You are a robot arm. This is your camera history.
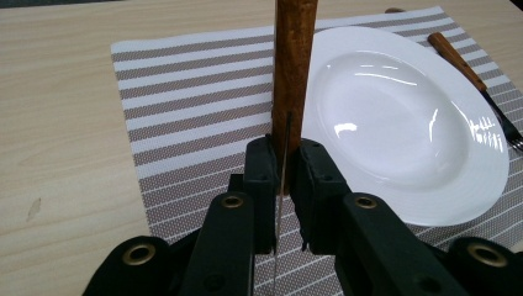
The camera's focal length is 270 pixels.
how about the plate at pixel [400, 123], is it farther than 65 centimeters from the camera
No
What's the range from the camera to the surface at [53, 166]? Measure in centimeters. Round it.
20 centimeters
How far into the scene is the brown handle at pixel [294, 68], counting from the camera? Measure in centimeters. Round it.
8 centimeters
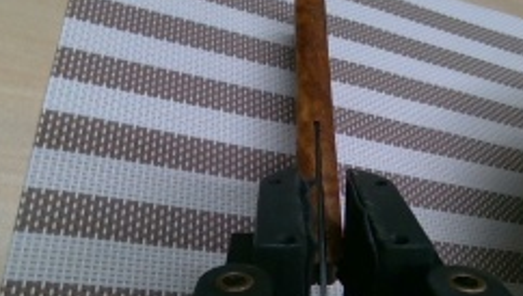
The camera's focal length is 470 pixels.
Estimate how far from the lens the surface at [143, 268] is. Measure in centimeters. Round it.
11 centimeters
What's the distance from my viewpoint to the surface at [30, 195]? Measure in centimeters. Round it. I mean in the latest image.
12 centimeters
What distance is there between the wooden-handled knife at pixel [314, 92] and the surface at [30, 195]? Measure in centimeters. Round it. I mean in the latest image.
8 centimeters
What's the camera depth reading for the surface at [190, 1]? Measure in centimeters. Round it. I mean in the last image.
17 centimeters
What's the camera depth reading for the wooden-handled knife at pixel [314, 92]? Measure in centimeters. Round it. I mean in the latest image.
13 centimeters
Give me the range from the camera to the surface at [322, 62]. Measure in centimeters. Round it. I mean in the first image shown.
26 centimeters
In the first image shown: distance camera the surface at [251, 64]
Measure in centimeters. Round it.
28 centimeters
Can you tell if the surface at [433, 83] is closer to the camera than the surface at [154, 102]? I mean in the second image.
No
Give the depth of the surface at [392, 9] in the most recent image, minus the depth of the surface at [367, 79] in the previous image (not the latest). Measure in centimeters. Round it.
-8 centimeters
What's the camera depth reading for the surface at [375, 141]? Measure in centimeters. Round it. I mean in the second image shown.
16 centimeters
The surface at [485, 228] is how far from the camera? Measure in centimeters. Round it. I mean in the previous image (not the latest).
23 centimeters
